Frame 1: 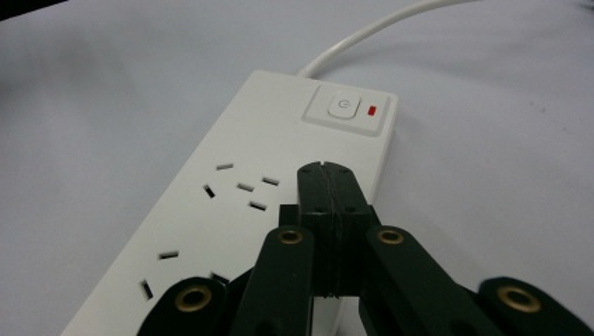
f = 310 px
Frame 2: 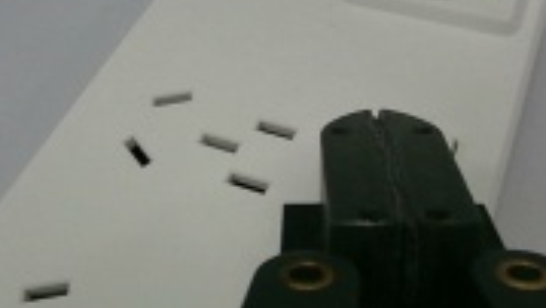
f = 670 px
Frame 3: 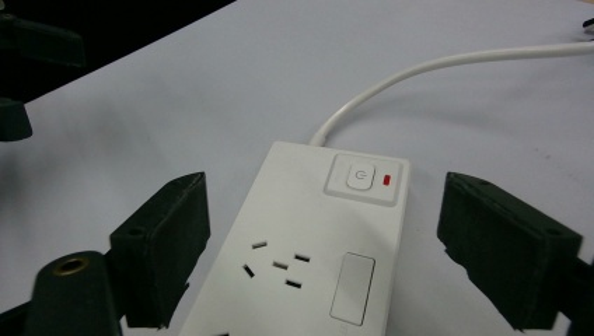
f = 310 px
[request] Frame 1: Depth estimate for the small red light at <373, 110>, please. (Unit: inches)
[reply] 5.8in
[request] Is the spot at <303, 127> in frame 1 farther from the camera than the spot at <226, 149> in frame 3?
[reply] nope
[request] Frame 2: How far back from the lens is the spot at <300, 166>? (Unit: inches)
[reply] 4.8in
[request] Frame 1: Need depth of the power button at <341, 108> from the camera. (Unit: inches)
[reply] 5.8in
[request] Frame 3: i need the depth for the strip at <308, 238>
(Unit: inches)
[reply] 5.9in
